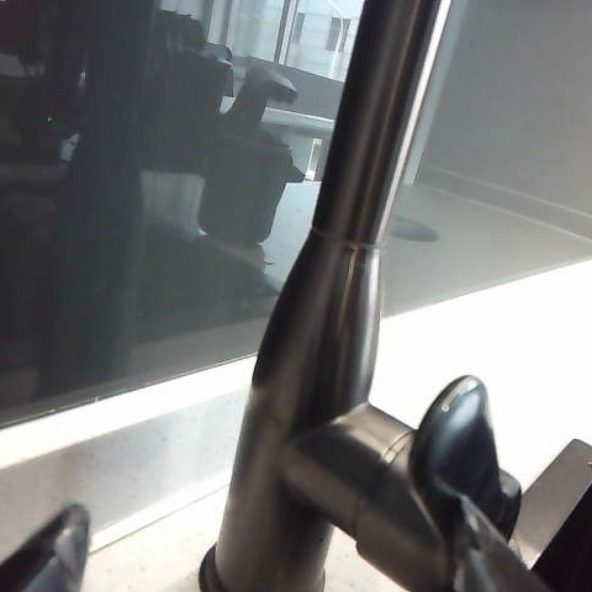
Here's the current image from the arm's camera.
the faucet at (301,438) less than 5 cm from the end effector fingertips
No.

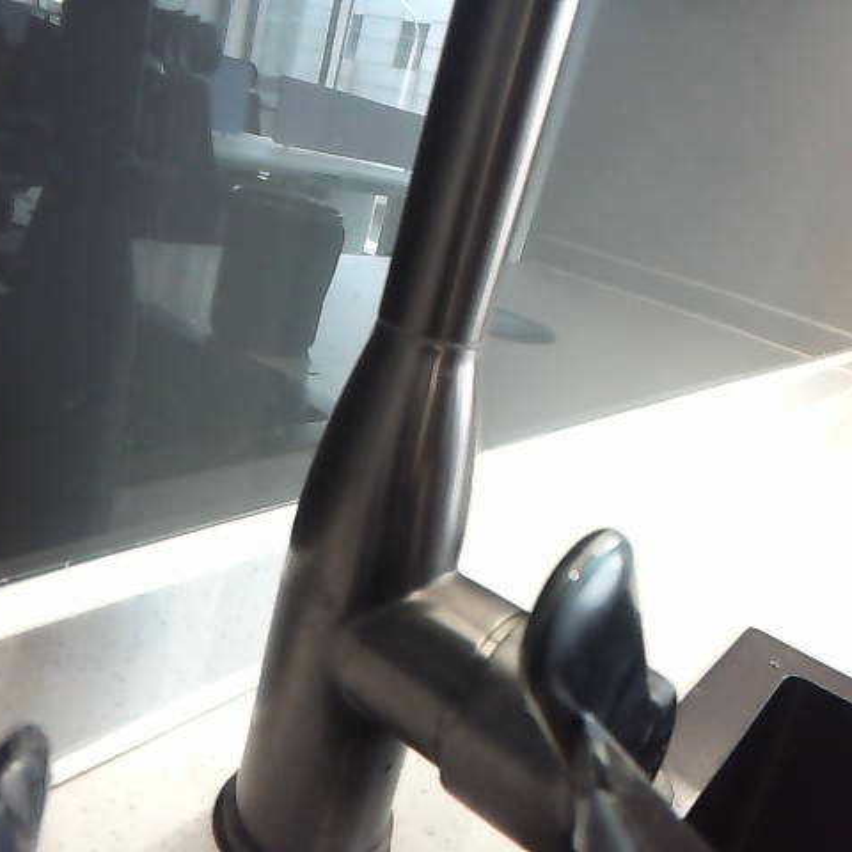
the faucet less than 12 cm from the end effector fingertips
Yes.

